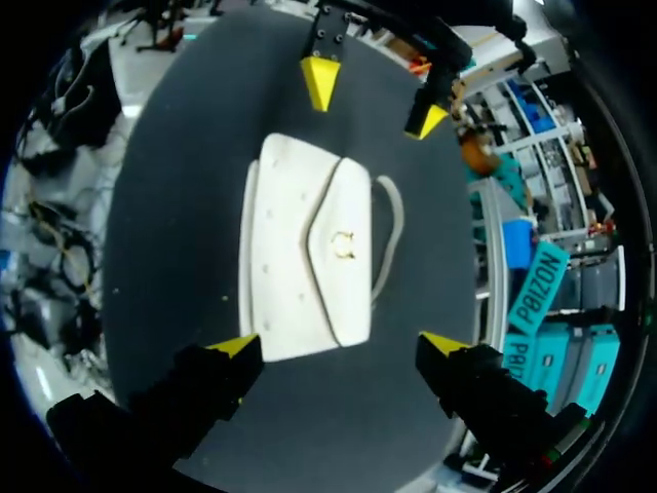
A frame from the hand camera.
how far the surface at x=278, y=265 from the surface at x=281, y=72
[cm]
I get 30.4 cm.
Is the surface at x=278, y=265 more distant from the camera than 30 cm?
no
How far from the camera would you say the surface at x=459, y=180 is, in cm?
Roughly 48.4 cm.
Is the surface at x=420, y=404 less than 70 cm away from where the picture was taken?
yes
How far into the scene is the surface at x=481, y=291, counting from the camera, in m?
Close to 1.132 m.
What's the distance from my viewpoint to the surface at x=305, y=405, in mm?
Looks like 223 mm.
